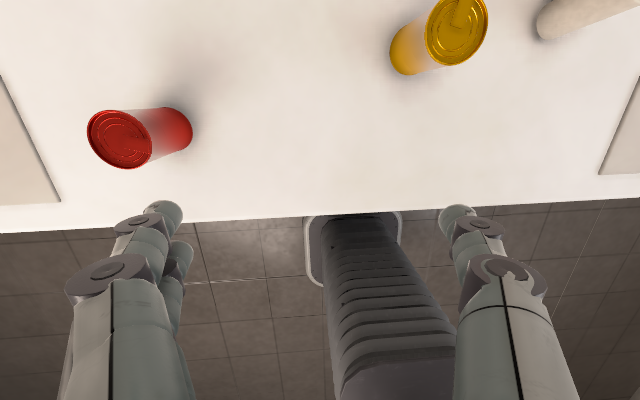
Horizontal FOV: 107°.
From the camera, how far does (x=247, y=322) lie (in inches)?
64.99

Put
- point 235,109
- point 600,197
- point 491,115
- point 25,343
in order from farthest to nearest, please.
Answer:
point 25,343
point 600,197
point 491,115
point 235,109

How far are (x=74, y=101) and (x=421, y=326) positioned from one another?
2.447 feet

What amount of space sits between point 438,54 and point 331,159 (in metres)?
0.179

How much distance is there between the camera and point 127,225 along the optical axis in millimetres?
92

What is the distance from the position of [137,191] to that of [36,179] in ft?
0.420

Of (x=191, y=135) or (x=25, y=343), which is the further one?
(x=25, y=343)

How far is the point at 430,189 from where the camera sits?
38.6 cm

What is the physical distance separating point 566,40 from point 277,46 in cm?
37.9

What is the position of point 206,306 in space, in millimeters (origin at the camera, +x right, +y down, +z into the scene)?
(-744, 698, 1574)

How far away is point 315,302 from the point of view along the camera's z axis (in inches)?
63.83

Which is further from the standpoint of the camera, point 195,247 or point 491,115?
point 195,247

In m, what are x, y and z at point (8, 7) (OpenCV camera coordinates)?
(-0.347, -0.214, 0.267)

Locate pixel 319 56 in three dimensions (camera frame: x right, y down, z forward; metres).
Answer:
(-0.001, -0.182, 0.305)

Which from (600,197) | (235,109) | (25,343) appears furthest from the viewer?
(25,343)

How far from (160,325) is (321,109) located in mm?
317

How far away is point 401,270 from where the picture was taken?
75.3cm

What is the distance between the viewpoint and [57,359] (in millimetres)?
1668

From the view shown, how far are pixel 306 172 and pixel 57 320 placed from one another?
86.35 inches

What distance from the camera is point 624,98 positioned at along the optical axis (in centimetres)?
35.1

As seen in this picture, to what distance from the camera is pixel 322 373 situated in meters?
1.911

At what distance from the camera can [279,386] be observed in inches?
76.33

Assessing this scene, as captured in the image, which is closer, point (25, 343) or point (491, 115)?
point (491, 115)
